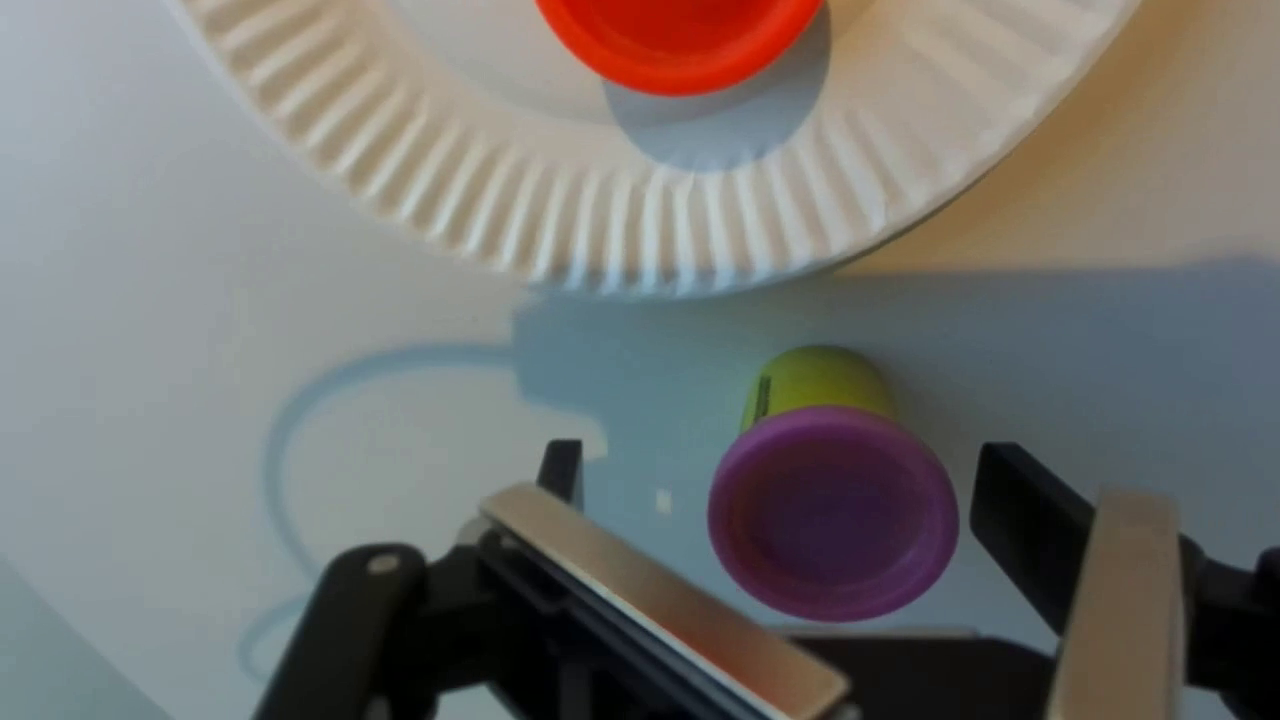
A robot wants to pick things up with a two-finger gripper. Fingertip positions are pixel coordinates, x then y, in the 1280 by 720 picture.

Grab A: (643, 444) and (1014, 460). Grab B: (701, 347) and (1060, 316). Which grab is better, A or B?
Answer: A

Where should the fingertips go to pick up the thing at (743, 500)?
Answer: [[673, 460], [984, 446]]

